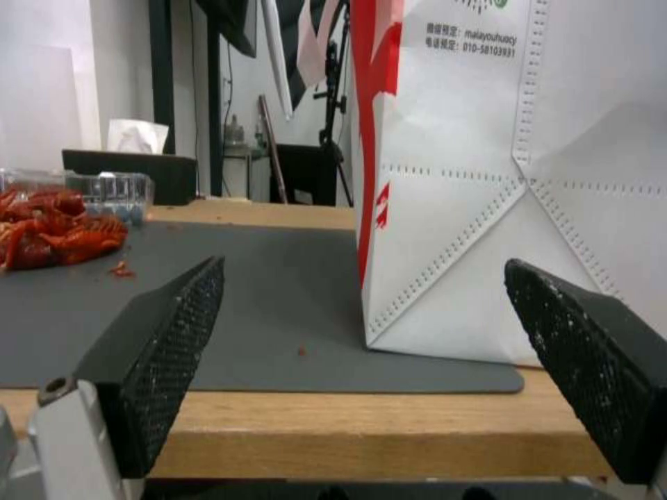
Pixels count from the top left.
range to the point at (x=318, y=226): 24 inches
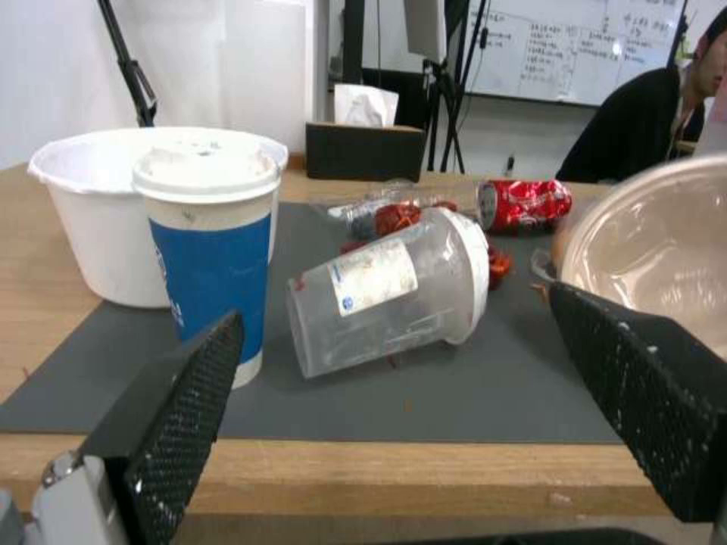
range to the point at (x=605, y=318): 4 inches
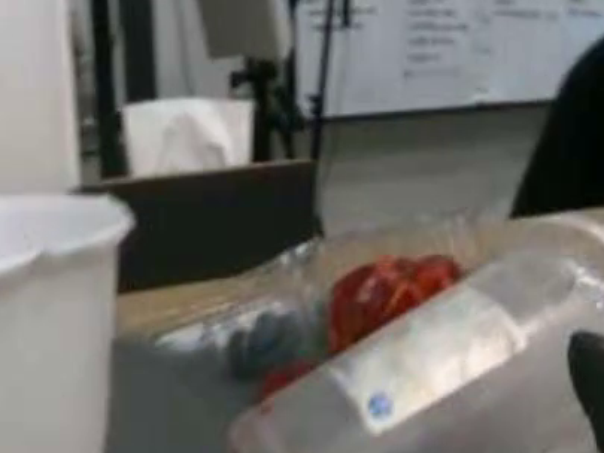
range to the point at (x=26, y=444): 10 inches
